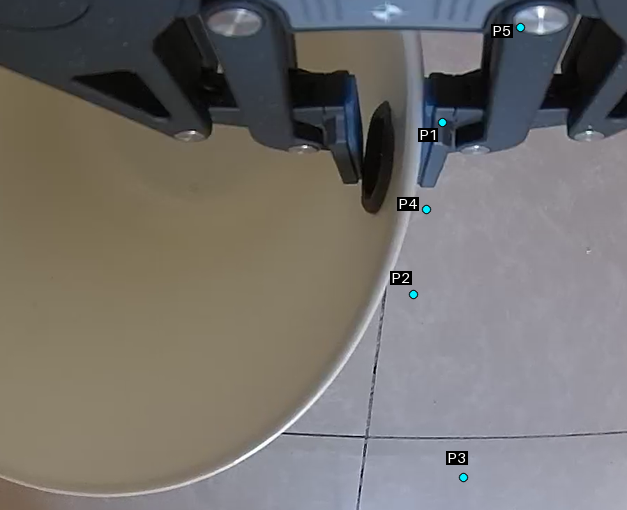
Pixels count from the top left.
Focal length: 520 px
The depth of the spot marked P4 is 0.373 m.
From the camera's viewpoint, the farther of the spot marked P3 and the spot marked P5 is the spot marked P3.
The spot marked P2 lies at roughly 0.397 m from the camera.
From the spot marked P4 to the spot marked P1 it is 0.281 m.
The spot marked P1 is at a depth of 0.098 m.
